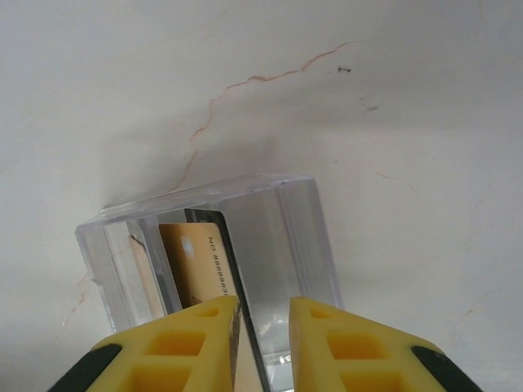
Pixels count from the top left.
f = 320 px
> How far ahead of the fingertips is the credit cards @ (196,261), measured along the gripper's pointing direction? No need to be exact.
~4 cm.
> How far left or right should I steer the arm to line up with the credit cards @ (196,261)? No need to be exact.
Left: 3 cm.
